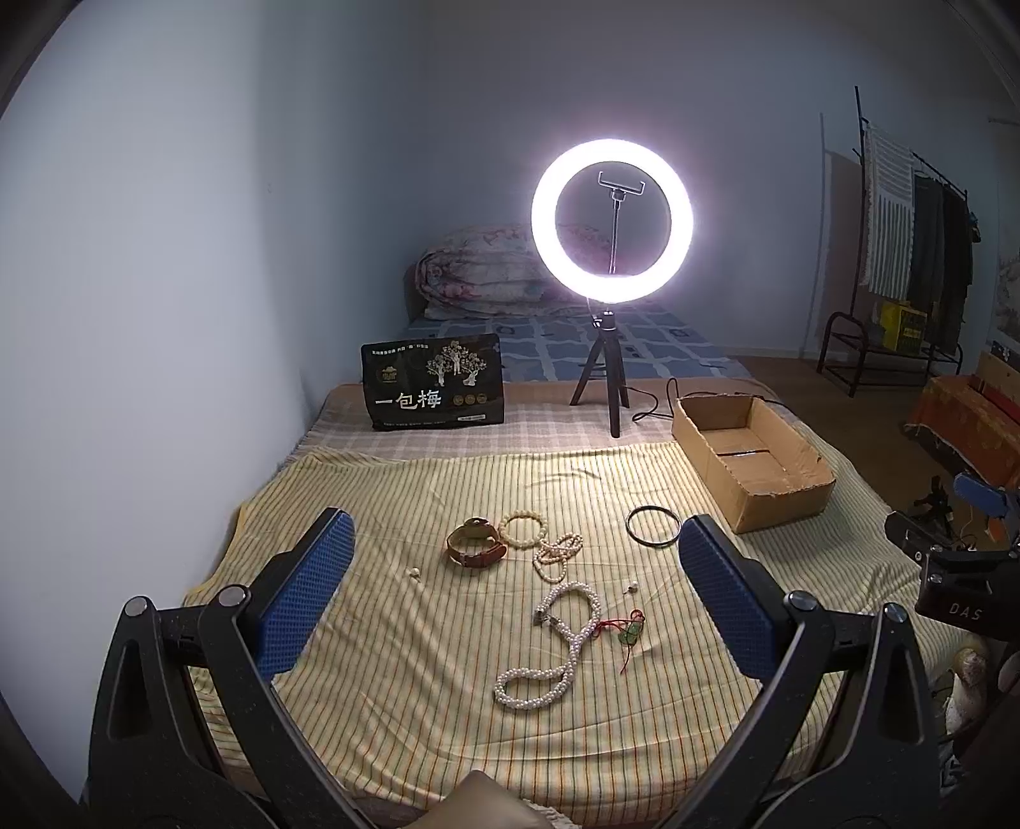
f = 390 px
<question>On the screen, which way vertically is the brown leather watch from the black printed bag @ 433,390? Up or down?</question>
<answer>down</answer>
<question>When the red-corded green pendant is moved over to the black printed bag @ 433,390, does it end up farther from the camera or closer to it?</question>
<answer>farther</answer>
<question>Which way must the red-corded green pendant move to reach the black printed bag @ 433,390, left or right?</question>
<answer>left</answer>
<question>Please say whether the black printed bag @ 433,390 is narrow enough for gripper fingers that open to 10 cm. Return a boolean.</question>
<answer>False</answer>
